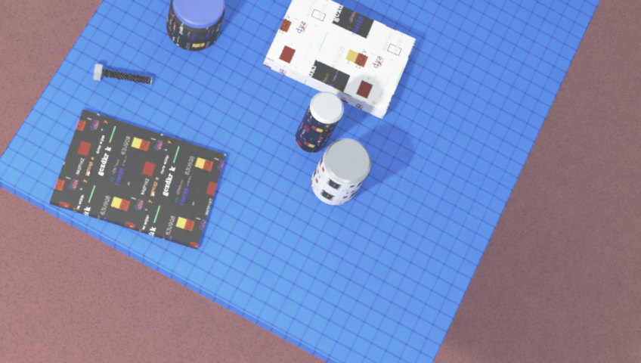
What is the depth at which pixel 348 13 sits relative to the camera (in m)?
2.23

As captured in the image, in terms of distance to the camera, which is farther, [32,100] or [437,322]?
[32,100]

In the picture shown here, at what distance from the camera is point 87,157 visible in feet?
6.77

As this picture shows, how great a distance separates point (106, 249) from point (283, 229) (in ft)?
2.41

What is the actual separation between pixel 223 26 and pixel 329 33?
0.17 meters

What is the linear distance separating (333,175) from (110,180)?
0.34 meters

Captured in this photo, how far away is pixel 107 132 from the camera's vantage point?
208.5cm

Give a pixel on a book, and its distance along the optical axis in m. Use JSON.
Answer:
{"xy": [340, 54], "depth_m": 2.196}

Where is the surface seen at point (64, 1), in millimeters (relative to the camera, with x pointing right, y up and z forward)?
(-555, 389, 2899)

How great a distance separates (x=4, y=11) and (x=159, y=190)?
977 mm

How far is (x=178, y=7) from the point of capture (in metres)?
2.09

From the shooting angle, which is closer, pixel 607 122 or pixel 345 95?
pixel 345 95

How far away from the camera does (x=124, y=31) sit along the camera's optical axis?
2.17 meters

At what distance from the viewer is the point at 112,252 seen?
2.73 meters

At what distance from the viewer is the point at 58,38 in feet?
9.40

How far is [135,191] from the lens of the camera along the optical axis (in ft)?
6.76

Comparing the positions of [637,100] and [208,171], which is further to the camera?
[637,100]

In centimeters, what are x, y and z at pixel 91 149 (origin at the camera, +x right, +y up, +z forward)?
(-35.5, 5.0, 207.1)
